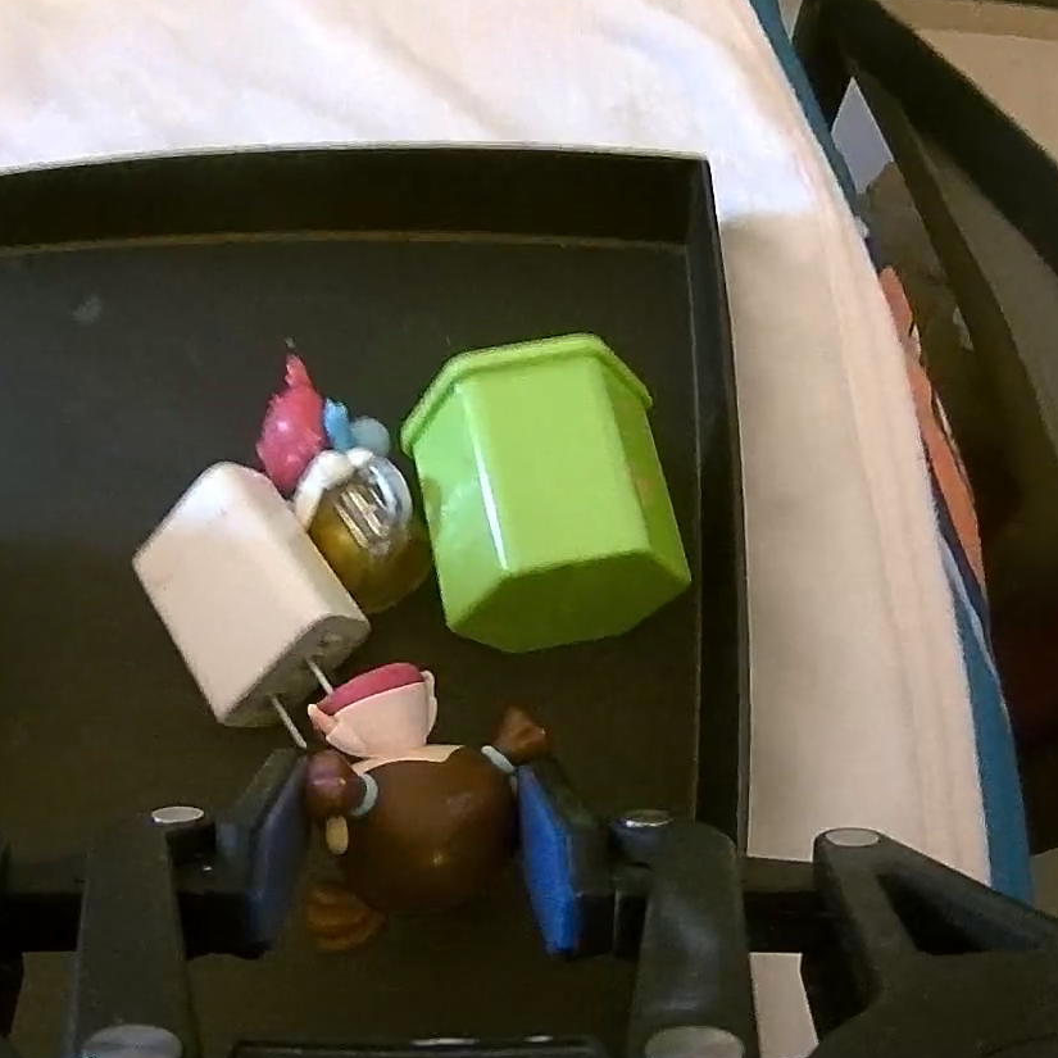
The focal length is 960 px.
Which border of the image, left or right, is farther from the black tray at (42, 349)?
right

If the camera had to face the black tray at (42, 349) squarely, which way would it rotate, left or right?
left

In 'from the camera, the white block at (243, 593) is on the ___ of the green cube at (555, 535)', which option is correct, right or left?
left

